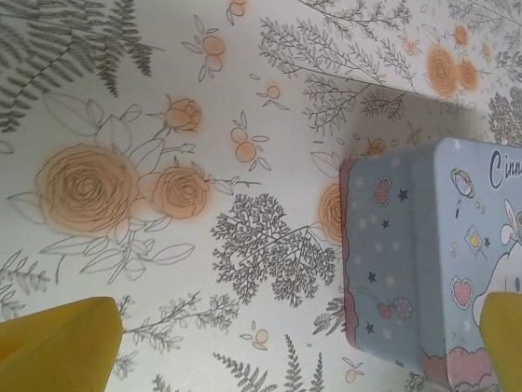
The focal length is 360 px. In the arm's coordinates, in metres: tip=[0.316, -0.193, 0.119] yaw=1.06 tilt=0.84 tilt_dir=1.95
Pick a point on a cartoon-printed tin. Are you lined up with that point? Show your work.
Cartoon-printed tin: at (454, 221)
Spot straight below the gripper: (178, 277)
Gap right in the picture ≈ 0.113 m
Gap up in the picture ≈ 0.025 m
Picture right, in the arm's axes = (cos(yaw), sin(yaw)) = (cos(1.06), sin(1.06)) = (0.489, 0.872)
Picture up, in the arm's axes = (-sin(yaw), cos(yaw)) = (-0.872, 0.489)
Move = gap right * picture right + gap up * picture up = 0.113 * (0.489, 0.872) + 0.025 * (-0.872, 0.489) = (0.033, 0.111) m
Target = tip + move = (0.316, -0.193) + (0.033, 0.111) = (0.349, -0.082) m
Distance to move = sqrt(0.033^2 + 0.111^2) = 0.116 m
Lined up (within 0.02 m)? 0.116 >= 0.02, so no
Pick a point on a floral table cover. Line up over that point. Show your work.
Floral table cover: at (185, 97)
Spot straight below the gripper: (178, 277)
Gap right in the picture ≈ -0.002 m
Gap up in the picture ≈ 0.091 m
Picture right, in the arm's axes = (cos(yaw), sin(yaw)) = (cos(1.06), sin(1.06)) = (0.489, 0.872)
Picture up, in the arm's axes = (-sin(yaw), cos(yaw)) = (-0.872, 0.489)
Move = gap right * picture right + gap up * picture up = -0.002 * (0.489, 0.872) + 0.091 * (-0.872, 0.489) = (-0.080, 0.043) m
Target = tip + move = (0.316, -0.193) + (-0.080, 0.043) = (0.236, -0.150) m
Distance to move = sqrt((-0.080)^2 + 0.043^2) = 0.091 m
Lined up already (within 0.02 m)? 0.091 >= 0.02, so no
